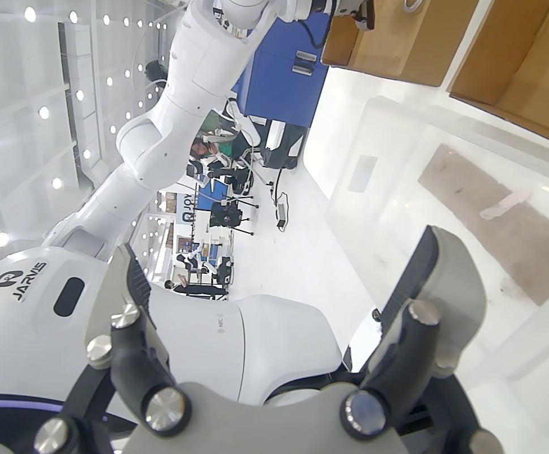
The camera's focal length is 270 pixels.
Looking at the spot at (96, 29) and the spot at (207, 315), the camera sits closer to the spot at (207, 315).
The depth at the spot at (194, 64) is three hundred ninety millimetres.
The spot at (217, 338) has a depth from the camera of four hundred forty-six millimetres.
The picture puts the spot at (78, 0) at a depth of four thousand two hundred sixty-six millimetres.
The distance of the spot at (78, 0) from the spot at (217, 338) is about six thousand six hundred thirteen millimetres.
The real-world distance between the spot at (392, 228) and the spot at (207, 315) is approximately three hundred forty-four millimetres.
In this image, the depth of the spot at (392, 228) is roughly four hundred thirty-two millimetres.
